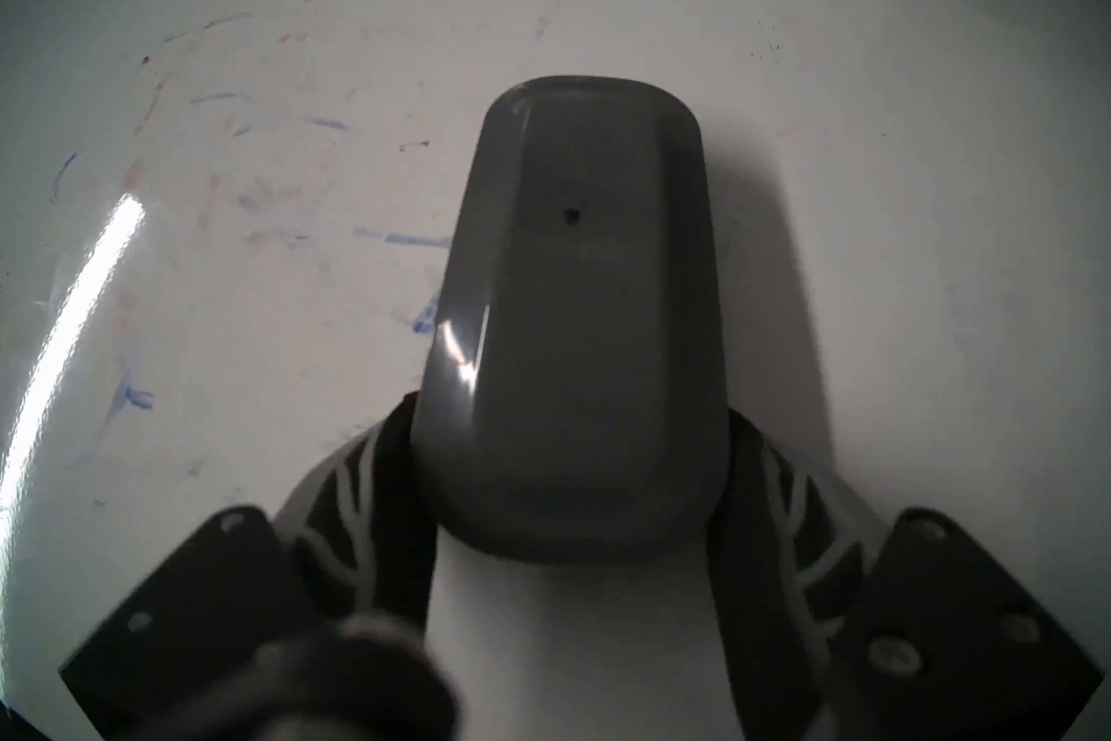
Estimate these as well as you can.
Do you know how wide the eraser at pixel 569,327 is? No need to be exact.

Approximately 6 cm

